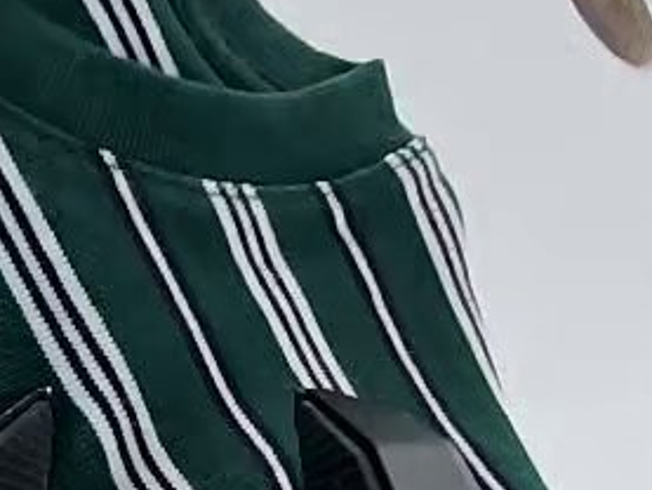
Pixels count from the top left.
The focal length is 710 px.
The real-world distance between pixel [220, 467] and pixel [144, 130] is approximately 6.2 cm.
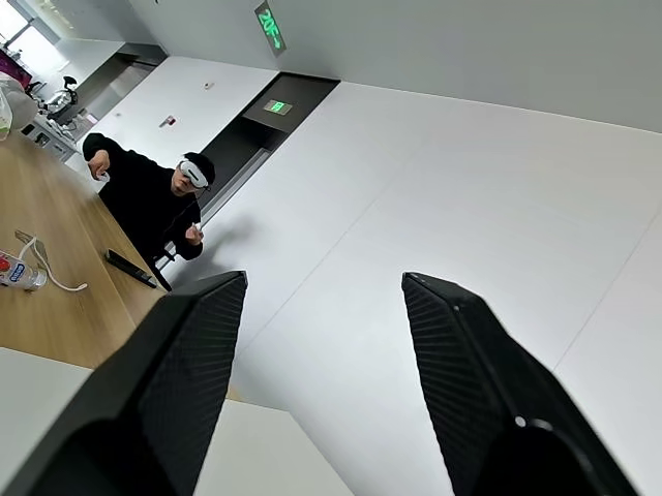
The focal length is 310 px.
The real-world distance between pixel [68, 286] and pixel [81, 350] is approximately 18.8 cm.
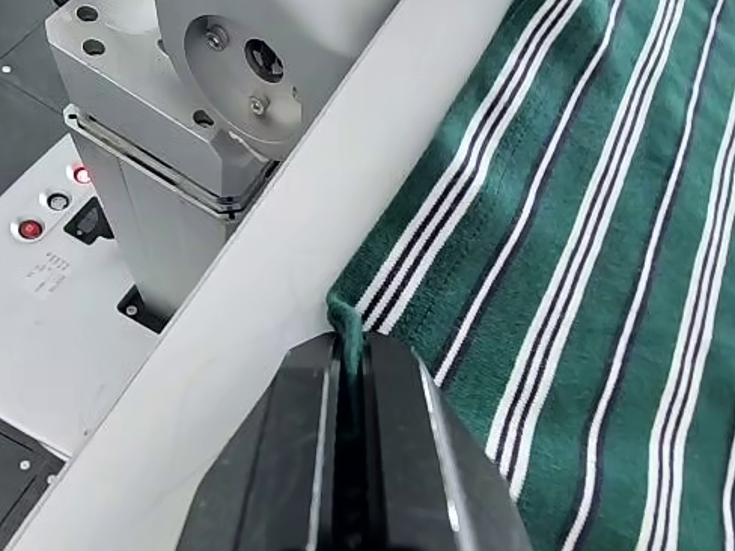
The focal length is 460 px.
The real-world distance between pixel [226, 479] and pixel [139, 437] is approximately 4.2 cm.
